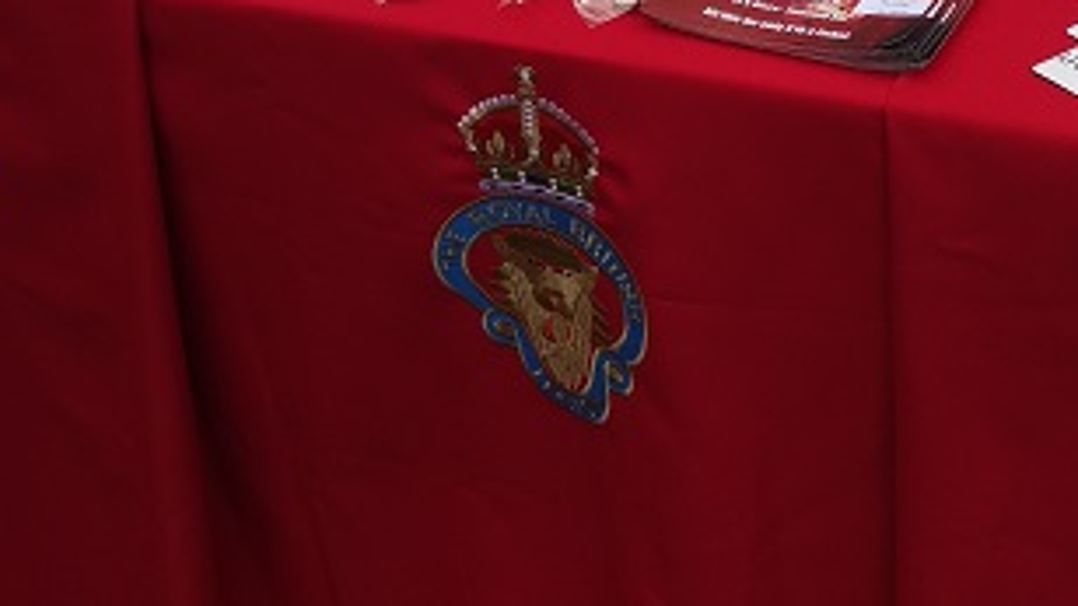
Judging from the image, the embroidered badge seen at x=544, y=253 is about 0.25 m long.
